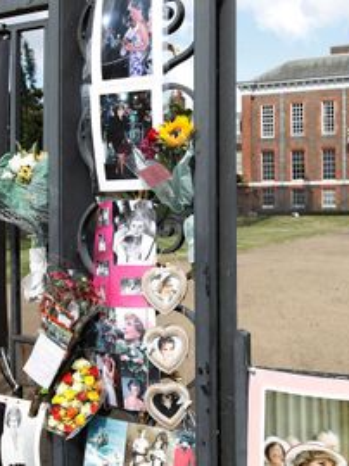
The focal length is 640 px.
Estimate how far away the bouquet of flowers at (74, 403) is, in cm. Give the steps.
Endpoints: (96, 365), (47, 429)
True size ~ 37.8 cm
Apparent size = sqrt((96 - 47)**2 + (429 - 365)**2) = 81 px
Depth = focal length * true size / apparent size = 640 * 37.8 / 81 = 298.7 cm
